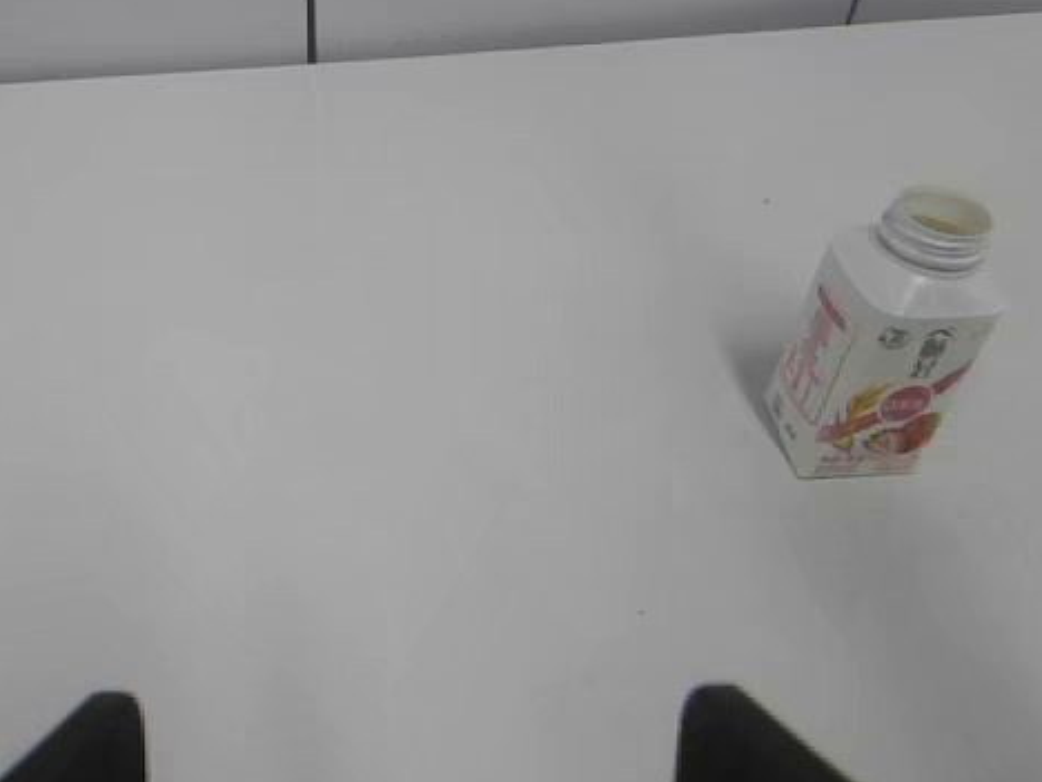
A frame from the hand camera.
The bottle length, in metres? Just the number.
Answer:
0.127
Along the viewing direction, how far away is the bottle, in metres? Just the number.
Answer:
0.408
